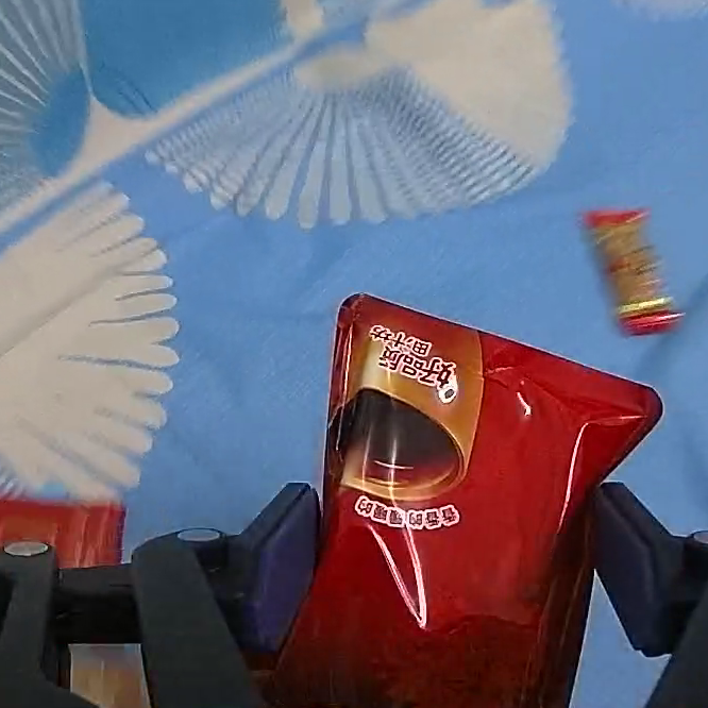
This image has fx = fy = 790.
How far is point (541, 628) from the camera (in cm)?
13.2
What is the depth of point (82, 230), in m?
0.35
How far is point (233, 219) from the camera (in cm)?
36.5
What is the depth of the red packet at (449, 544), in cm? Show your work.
Physical span: about 5.0 cm
Opposite edges: (321, 504), (587, 588)
Span in the image = sqrt((587 - 321)^2 + (588 - 504)^2) = 279 px
Distance = focal length * physical span / span in the image = 790 * 5.0 / 279 = 14.2 cm
